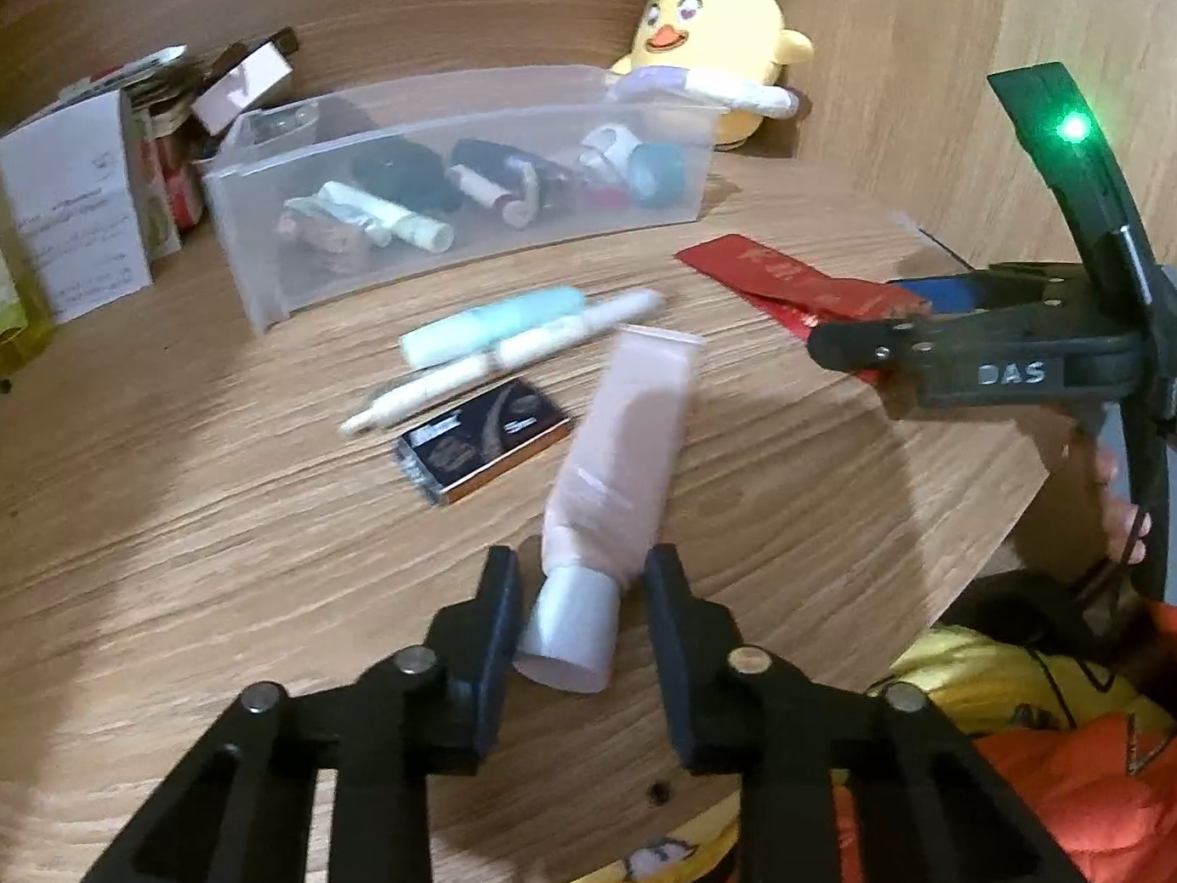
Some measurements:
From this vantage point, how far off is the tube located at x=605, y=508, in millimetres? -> 135 millimetres
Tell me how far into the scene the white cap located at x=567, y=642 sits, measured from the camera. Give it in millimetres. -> 100 millimetres
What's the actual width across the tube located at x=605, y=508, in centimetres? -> 3.0 centimetres
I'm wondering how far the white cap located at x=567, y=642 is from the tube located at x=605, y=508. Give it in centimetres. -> 4.2 centimetres
